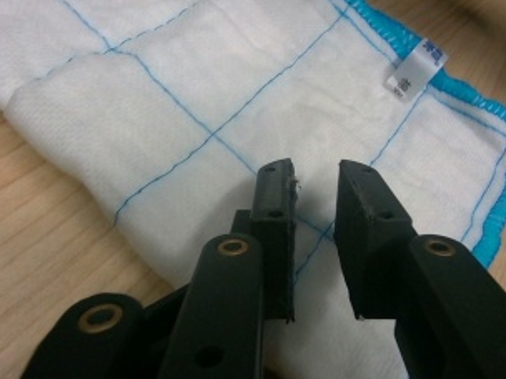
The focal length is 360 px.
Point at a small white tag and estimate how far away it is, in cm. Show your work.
Position in the image: (426, 59)
Opposite edges: (404, 61), (429, 81)
Apparent size = sqrt((429 - 404)^2 + (81 - 61)^2) = 32 px
Actual size ≈ 1.3 cm
Distance = focal length * actual size / apparent size = 360 * 1.3 / 32 = 14.6 cm
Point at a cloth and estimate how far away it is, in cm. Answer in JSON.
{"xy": [170, 83], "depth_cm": 12.7}
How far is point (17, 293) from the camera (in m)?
0.09
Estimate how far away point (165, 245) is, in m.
0.10
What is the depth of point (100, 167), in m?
0.10
